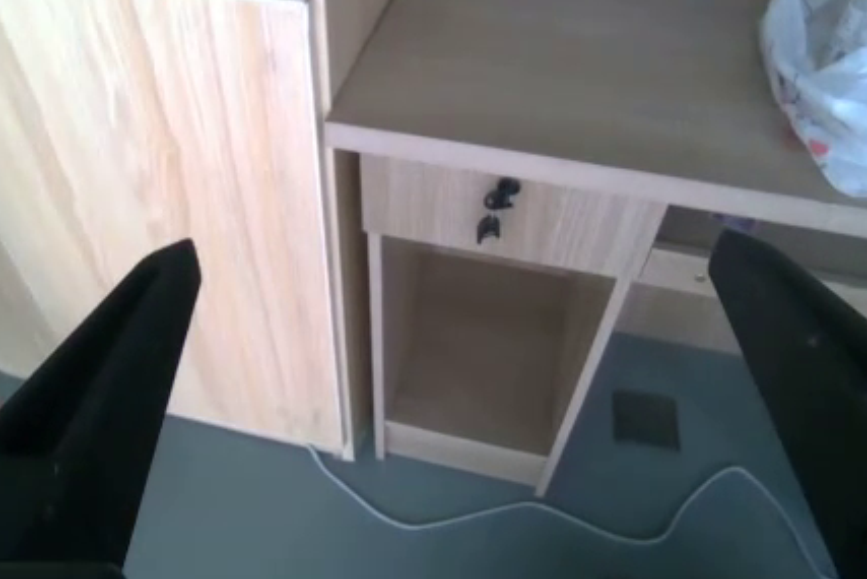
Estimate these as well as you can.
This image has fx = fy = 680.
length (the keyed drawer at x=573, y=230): 0.272 meters
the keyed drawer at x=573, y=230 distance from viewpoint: 0.627 meters
